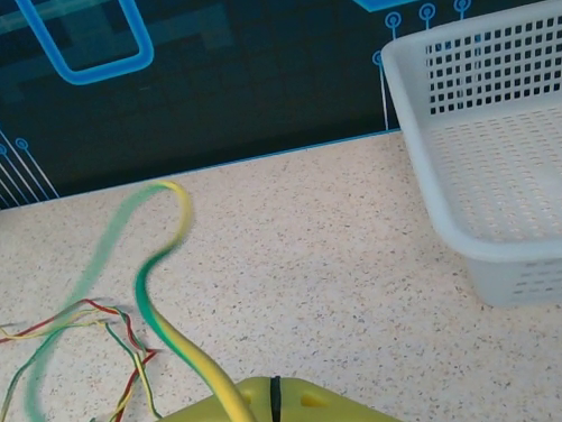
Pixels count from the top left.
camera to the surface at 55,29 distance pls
52.0 centimeters
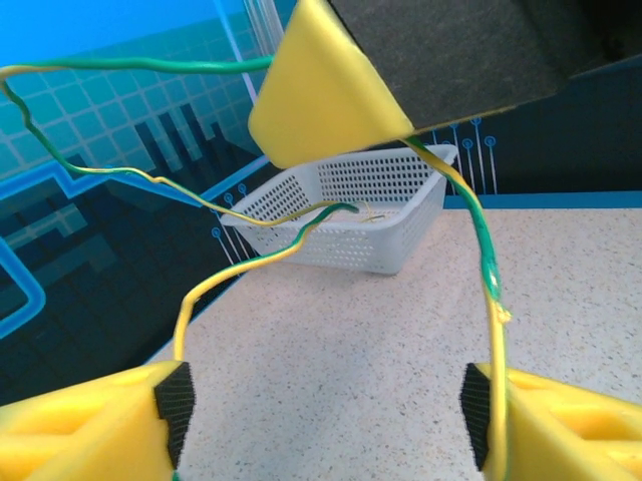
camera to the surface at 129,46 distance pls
55.4 centimeters
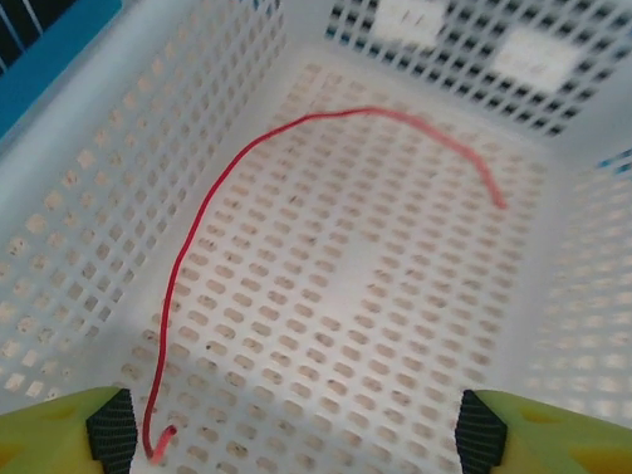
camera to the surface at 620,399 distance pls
20.0 centimeters
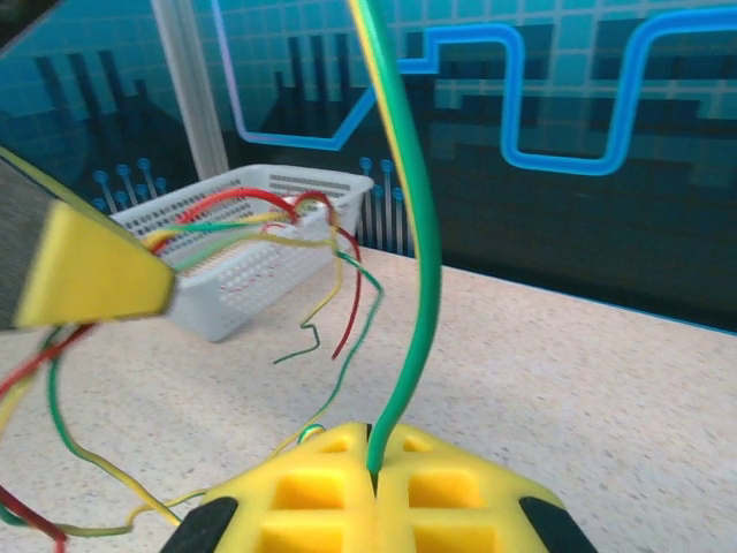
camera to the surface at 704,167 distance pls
43.2 centimeters
